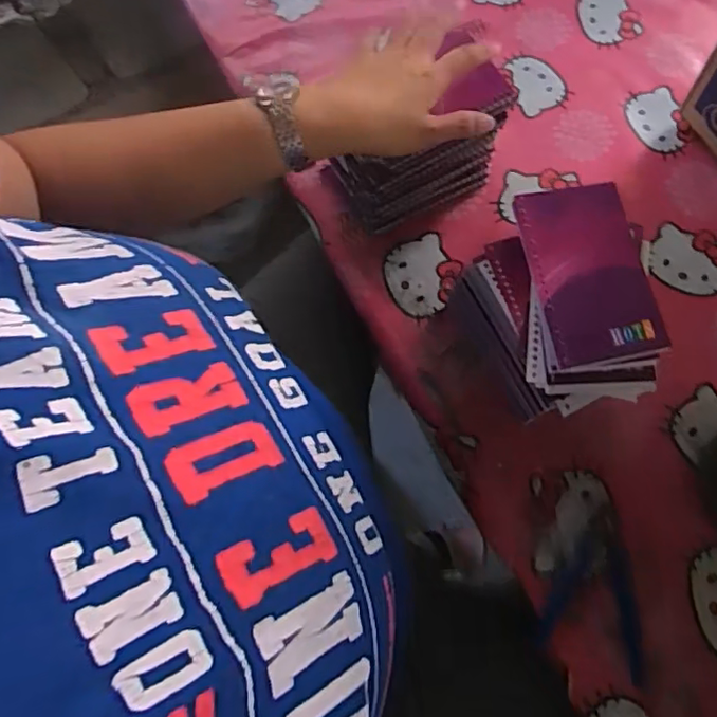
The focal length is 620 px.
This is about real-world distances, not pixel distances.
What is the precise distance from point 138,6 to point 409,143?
2.813 feet

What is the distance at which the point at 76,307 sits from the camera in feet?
0.894

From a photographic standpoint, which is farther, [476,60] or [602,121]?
[602,121]

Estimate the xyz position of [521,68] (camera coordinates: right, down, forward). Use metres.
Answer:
(0.183, -0.329, 0.631)

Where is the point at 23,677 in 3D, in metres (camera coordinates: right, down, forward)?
(-0.085, 0.080, 0.202)

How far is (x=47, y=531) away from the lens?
0.736ft

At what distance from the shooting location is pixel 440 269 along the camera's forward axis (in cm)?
58.4

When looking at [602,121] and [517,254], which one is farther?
[602,121]

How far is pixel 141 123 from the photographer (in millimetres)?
422

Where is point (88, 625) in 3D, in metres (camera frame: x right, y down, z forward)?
(-0.076, 0.075, 0.219)

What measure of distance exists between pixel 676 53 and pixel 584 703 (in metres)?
0.639

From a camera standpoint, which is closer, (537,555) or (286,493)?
(286,493)

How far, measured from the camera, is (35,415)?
240mm

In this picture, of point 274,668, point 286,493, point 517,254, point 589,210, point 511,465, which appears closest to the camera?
point 274,668

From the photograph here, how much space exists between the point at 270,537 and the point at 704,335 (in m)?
0.449

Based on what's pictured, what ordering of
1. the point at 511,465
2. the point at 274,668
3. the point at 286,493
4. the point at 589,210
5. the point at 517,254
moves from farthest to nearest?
the point at 511,465, the point at 517,254, the point at 589,210, the point at 286,493, the point at 274,668

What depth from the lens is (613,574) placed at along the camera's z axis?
51.6cm

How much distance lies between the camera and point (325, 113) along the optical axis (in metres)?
0.410

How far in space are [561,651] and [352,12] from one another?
672 millimetres

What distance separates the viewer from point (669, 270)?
1.810 ft

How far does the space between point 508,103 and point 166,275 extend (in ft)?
1.052

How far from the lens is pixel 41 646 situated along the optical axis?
0.684 ft

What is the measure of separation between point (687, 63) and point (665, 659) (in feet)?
1.918
